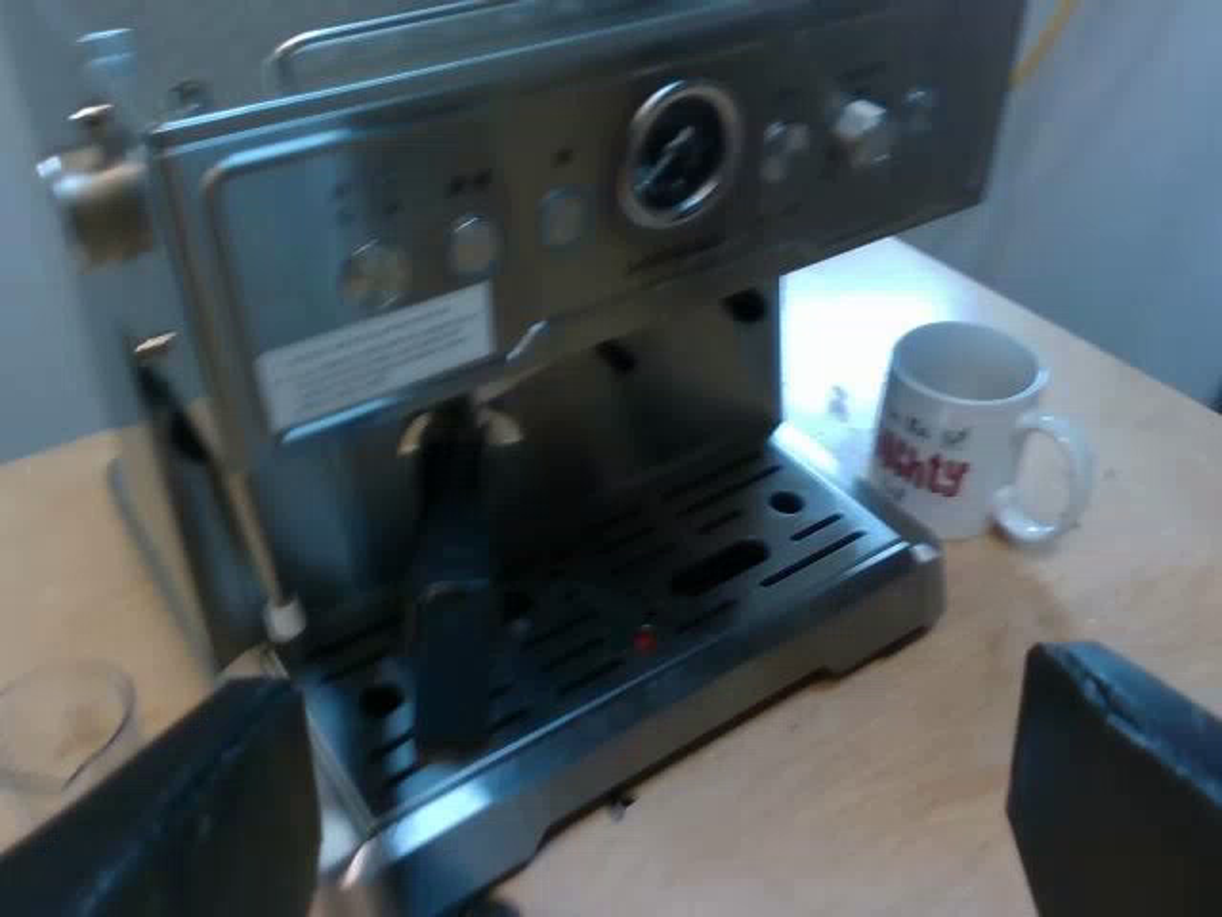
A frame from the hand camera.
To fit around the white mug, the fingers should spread 4.2 in.
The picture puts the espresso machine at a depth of 12.9 in.
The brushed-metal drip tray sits 21.7 in from the camera.
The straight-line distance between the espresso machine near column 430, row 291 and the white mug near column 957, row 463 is 14.1 in.
